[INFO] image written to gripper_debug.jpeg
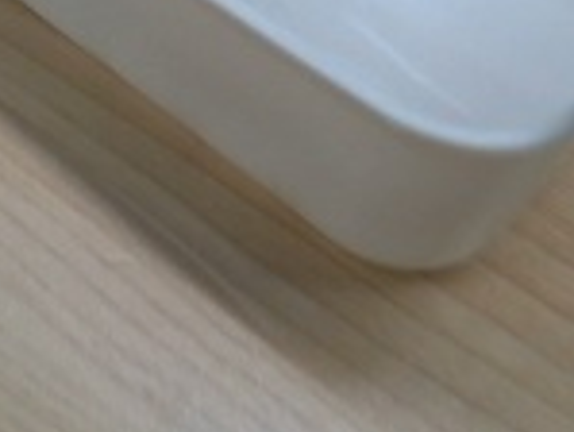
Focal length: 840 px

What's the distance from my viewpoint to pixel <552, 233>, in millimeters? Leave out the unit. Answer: 176
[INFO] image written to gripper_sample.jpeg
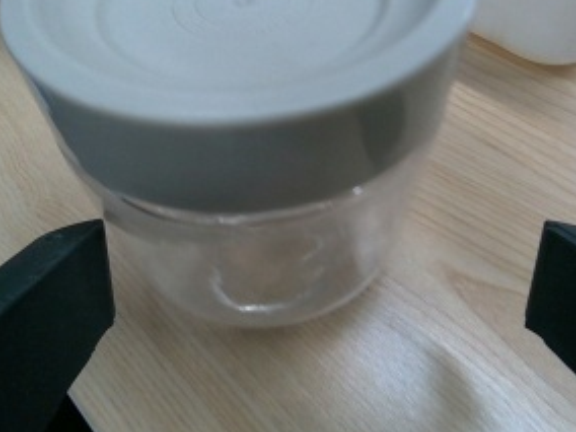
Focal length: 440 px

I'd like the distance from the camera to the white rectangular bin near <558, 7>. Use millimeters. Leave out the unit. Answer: 157
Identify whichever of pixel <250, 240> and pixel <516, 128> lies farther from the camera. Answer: pixel <516, 128>
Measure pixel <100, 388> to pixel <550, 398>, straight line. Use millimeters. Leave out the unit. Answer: 122
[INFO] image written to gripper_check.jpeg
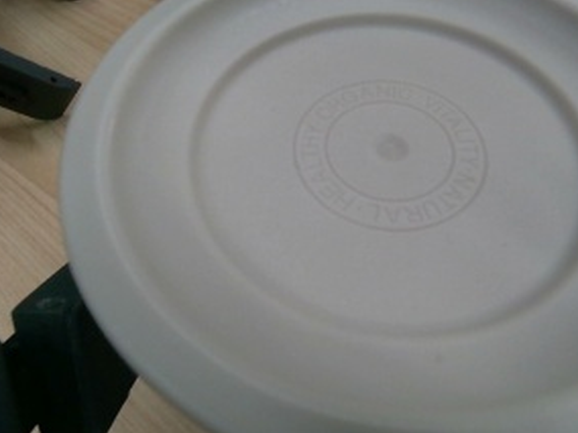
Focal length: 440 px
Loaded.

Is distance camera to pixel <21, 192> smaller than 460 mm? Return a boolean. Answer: true
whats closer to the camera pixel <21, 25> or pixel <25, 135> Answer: pixel <25, 135>
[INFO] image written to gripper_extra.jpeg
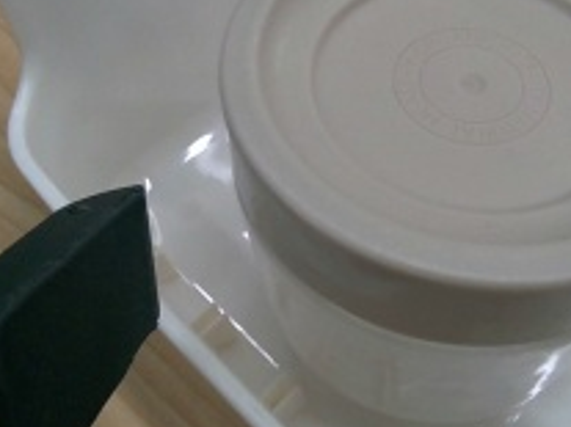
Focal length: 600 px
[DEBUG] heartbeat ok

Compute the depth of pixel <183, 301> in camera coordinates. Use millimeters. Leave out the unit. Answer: 168
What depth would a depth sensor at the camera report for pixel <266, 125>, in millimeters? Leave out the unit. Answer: 85
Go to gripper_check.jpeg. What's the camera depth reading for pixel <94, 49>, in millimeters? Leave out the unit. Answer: 232
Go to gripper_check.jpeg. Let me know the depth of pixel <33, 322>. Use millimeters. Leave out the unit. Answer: 65
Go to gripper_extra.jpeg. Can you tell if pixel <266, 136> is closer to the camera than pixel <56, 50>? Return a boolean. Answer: true
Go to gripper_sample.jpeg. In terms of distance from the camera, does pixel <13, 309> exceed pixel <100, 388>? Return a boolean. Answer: false
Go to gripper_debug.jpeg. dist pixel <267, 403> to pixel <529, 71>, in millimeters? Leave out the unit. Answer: 103
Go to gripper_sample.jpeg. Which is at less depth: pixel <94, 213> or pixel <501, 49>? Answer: pixel <94, 213>
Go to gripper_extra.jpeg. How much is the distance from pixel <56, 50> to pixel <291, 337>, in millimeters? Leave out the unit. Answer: 89
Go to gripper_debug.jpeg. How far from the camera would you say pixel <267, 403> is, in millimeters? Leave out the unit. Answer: 147
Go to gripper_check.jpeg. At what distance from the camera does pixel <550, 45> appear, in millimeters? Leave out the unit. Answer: 87
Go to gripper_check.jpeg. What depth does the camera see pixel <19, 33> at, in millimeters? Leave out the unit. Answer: 242
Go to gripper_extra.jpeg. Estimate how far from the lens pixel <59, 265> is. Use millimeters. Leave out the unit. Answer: 72
